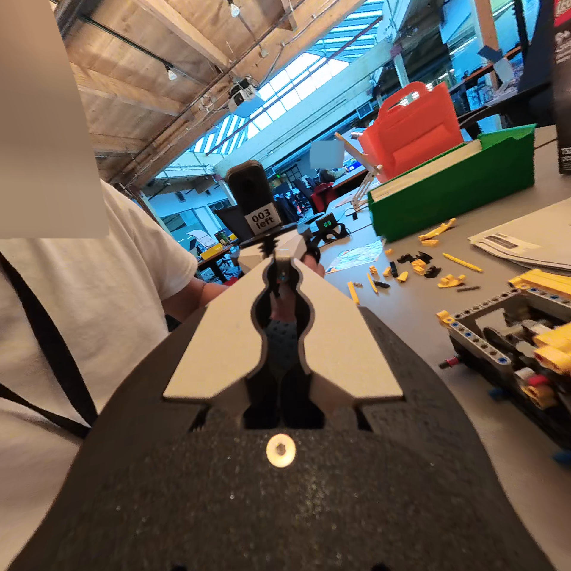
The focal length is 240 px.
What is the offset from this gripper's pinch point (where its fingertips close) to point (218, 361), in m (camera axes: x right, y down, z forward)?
(-0.020, 0.038, -0.079)

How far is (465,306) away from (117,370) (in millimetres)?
397

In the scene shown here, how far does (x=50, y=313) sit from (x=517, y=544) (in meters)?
0.32

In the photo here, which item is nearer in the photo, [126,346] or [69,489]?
[69,489]

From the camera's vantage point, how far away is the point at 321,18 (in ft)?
12.67

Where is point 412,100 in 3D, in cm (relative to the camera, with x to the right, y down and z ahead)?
(47.1, -68.9, 89.2)

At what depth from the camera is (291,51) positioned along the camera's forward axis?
4.11 m

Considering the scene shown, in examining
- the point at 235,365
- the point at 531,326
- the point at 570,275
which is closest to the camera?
the point at 235,365

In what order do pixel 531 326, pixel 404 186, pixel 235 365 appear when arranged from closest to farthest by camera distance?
pixel 235 365 → pixel 531 326 → pixel 404 186

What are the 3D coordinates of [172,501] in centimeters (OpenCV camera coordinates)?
(-2.0, 3.9, 4.3)

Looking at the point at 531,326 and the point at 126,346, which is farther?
the point at 126,346

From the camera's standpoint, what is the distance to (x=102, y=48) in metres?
2.90

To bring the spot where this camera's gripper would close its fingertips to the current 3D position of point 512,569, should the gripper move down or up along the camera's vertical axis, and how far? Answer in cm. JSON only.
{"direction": "down", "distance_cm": 5.8}

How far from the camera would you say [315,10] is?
3.71 meters

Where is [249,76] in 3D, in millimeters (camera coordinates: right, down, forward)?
(-618, -3595, 4128)

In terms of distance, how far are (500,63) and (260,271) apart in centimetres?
390.7

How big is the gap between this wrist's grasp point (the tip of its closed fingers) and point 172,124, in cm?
596.4

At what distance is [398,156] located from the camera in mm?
938

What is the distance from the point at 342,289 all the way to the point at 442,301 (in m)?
0.19

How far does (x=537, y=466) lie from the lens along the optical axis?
140 millimetres

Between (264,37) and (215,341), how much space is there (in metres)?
5.31

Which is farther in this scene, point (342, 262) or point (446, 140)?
point (446, 140)

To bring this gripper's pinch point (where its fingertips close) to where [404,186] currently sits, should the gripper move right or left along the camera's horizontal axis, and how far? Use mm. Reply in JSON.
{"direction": "right", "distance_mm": 323}

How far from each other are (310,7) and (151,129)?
11.029ft

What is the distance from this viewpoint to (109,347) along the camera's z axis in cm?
26.2

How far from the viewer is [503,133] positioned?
48.9 cm

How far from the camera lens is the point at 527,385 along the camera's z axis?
0.467ft
